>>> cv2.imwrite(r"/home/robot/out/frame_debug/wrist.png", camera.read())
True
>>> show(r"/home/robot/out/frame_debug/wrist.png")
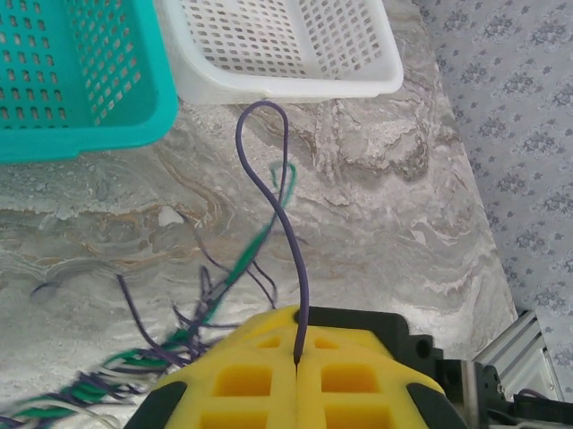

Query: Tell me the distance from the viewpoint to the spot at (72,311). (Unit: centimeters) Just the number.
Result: 25.1
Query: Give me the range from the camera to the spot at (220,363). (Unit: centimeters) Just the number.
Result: 7.1
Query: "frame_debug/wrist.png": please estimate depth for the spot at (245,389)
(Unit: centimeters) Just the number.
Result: 7.3
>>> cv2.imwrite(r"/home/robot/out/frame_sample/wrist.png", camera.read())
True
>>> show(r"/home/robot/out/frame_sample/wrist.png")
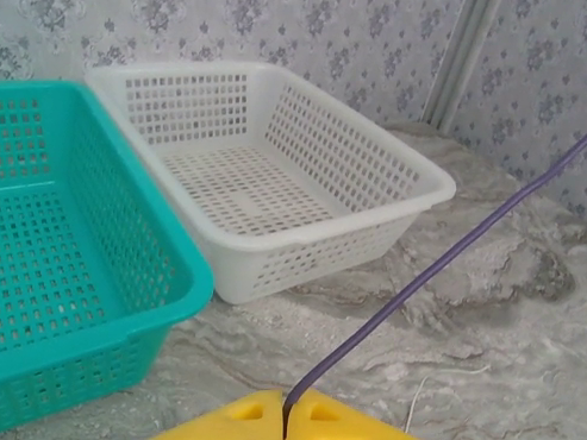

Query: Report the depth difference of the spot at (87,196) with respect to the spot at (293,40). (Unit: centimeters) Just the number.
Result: -22.6
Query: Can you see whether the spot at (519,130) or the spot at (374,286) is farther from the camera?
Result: spot at (519,130)
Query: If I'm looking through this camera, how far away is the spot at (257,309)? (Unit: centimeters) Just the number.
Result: 40.9
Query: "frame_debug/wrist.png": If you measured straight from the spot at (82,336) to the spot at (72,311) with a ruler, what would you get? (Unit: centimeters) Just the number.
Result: 2.0
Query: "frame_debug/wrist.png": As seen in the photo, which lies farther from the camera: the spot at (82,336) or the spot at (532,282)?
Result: spot at (532,282)
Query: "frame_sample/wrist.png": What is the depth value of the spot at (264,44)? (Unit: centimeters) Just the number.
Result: 65.0
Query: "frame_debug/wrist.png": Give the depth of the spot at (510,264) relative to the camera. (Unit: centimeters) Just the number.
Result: 70.0
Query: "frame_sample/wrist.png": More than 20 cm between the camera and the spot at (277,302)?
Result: yes
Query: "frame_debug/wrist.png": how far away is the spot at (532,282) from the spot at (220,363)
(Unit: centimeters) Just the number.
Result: 78.1
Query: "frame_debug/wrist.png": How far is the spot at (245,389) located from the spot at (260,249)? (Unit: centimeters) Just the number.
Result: 28.3
